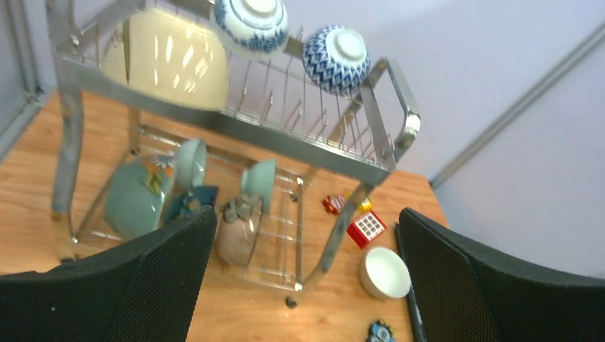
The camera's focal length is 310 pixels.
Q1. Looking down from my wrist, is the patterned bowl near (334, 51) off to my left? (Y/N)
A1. N

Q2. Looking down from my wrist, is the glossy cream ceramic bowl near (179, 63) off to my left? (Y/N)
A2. Y

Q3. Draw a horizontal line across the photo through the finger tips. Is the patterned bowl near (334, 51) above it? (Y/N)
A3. Y

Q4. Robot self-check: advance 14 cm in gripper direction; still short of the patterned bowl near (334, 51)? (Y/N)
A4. Y

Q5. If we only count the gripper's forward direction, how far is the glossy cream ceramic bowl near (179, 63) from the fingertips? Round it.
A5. 15 cm

